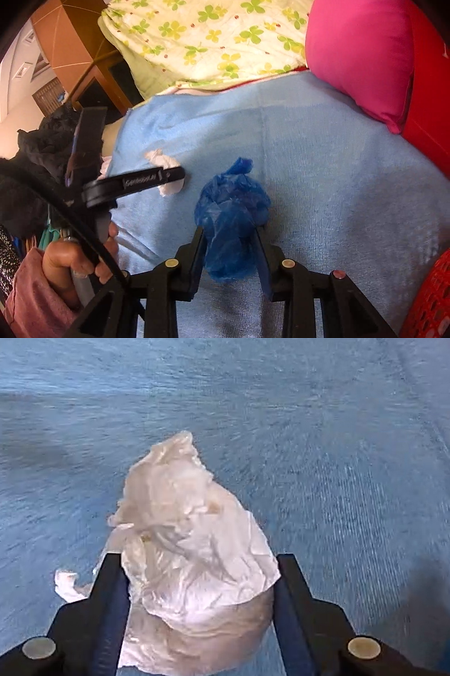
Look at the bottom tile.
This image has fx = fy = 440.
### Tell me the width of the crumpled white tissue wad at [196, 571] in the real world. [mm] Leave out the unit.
40

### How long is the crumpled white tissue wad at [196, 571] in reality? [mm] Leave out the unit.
72

